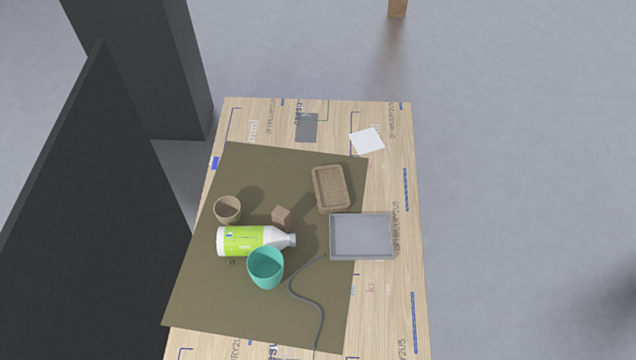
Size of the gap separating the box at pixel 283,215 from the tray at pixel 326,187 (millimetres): 78
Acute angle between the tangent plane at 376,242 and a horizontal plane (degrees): 0
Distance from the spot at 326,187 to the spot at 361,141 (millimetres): 184
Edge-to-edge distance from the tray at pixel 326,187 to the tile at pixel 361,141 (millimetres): 69
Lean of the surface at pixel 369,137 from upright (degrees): 90
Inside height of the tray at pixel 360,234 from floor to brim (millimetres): 12
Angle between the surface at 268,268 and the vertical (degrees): 90
